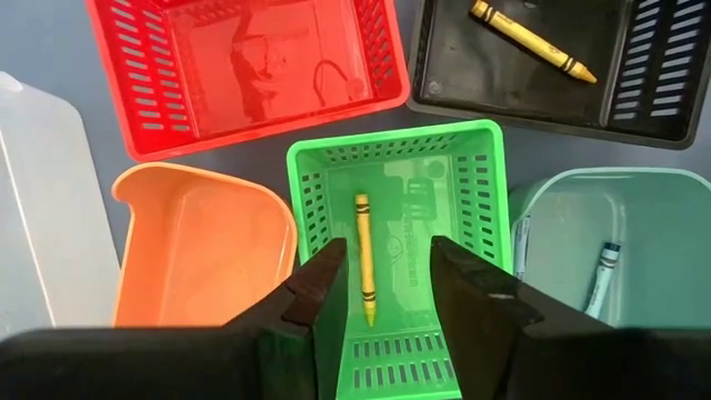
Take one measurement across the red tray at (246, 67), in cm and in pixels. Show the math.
Actual size ~ 15.1 cm
Edge pixels: (107, 83), (397, 28)
Size in pixels = sqrt((397 - 107)**2 + (83 - 28)**2) = 295 px
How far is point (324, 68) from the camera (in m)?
0.236
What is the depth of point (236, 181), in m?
0.192
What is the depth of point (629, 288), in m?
0.240
